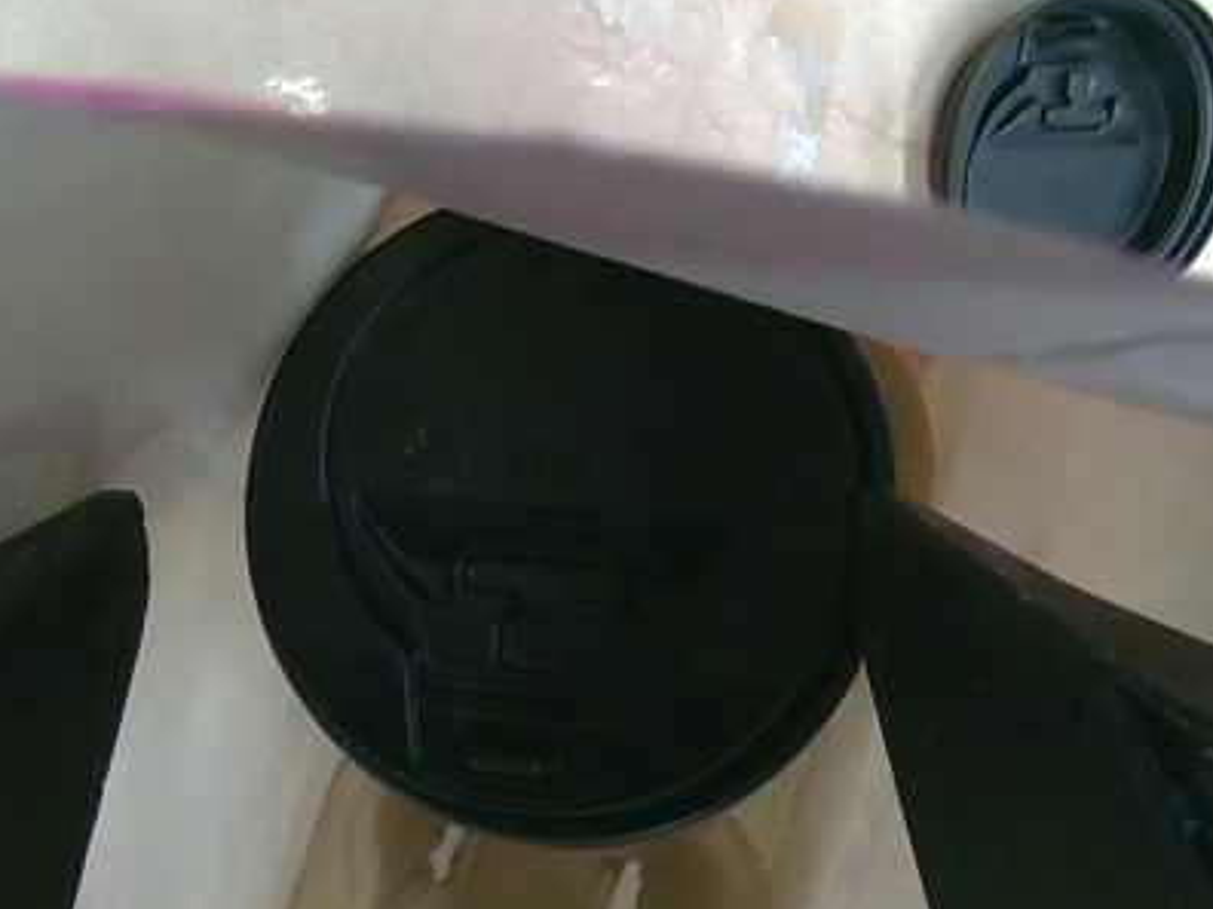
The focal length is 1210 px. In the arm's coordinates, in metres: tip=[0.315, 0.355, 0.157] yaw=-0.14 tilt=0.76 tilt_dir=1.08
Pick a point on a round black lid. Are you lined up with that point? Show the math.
Round black lid: at (1095, 117)
Spot straight below the gripper: (490, 518)
Error right in the picture ≈ 0.209 m
Error up in the picture ≈ 0.058 m
Picture right, in the arm's axes = (cos(yaw), sin(yaw)) = (cos(-0.14), sin(-0.14)) = (0.990, -0.140)
Picture up, in the arm's axes = (-sin(yaw), cos(yaw)) = (0.140, 0.990)
Move = error right × picture right + error up × picture up = 0.209 × (0.990, -0.140) + 0.058 × (0.140, 0.990) = (0.215, 0.028) m
Target = tip + move = (0.315, 0.355) + (0.215, 0.028) = (0.530, 0.383) m
Distance to move = √(0.215² + 0.028²) = 0.217 m
Lined up (within 0.02 m)? 0.217 ≥ 0.02, so no
